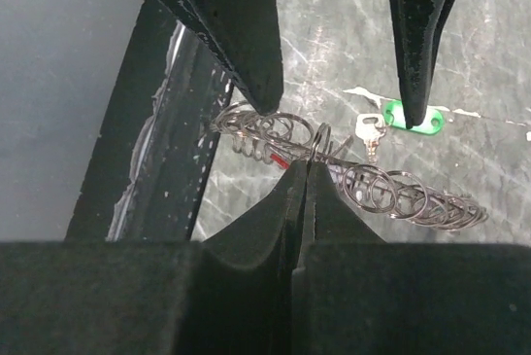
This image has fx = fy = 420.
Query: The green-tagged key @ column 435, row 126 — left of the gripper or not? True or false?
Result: False
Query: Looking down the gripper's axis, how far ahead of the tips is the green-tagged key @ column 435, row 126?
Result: 13.6 centimetres
